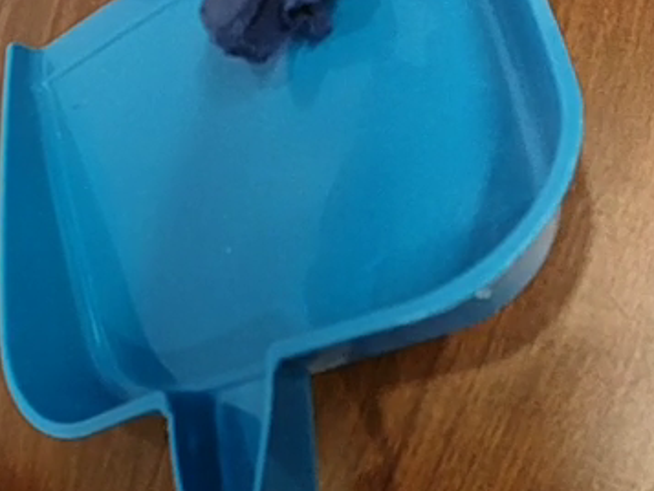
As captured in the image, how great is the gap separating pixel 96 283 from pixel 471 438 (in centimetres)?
8.5

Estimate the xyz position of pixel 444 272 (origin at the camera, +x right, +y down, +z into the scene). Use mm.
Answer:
(20, 4, 102)

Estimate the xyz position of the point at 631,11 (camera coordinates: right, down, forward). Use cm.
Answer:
(6.0, -4.7, 10.7)

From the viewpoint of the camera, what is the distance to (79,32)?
0.15 m

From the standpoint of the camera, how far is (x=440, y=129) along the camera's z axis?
4.27 inches

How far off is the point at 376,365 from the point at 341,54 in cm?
6.1

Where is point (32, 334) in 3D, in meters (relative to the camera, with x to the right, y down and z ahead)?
(-0.061, 0.017, 0.116)

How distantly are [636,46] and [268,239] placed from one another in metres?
0.08

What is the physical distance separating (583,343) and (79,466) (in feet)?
0.38

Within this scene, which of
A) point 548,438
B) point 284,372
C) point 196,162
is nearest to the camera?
point 284,372

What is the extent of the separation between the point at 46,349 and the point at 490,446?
9.0cm

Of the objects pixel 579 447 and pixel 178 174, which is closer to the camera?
pixel 579 447

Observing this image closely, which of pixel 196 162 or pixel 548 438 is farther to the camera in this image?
pixel 196 162

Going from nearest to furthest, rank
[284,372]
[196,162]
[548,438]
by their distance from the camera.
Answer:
[284,372] < [548,438] < [196,162]

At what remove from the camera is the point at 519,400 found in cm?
10.5

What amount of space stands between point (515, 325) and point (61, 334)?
91mm

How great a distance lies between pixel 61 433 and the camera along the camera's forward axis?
0.315 ft

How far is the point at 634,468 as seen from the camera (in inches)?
3.79

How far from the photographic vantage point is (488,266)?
0.07m

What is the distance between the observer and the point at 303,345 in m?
0.08

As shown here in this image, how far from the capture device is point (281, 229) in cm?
11.6

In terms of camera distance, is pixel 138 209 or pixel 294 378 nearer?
pixel 294 378

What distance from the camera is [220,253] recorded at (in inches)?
4.73
